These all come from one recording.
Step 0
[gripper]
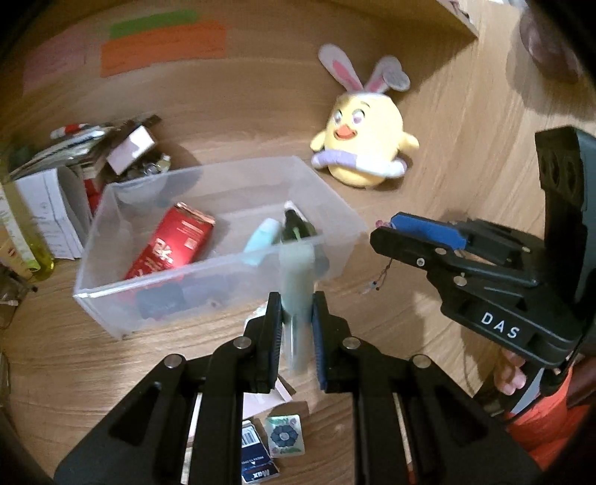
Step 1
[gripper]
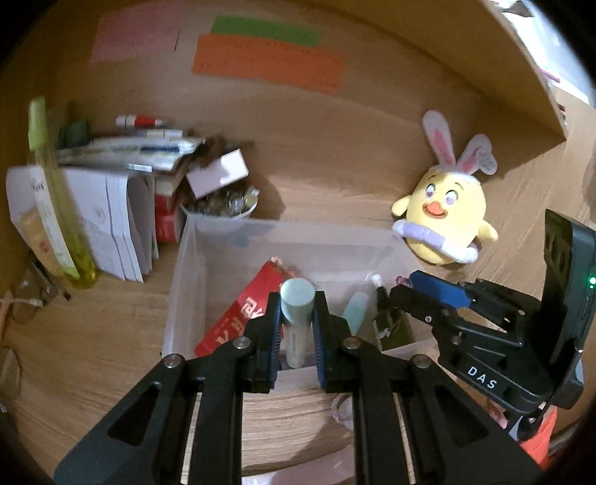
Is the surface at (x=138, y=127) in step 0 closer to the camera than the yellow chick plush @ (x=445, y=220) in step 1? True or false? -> true
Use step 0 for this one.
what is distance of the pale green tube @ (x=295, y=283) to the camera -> 10.3 centimetres
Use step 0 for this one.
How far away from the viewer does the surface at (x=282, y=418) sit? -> 13.1 centimetres
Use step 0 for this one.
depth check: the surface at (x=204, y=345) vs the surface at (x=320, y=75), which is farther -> the surface at (x=320, y=75)
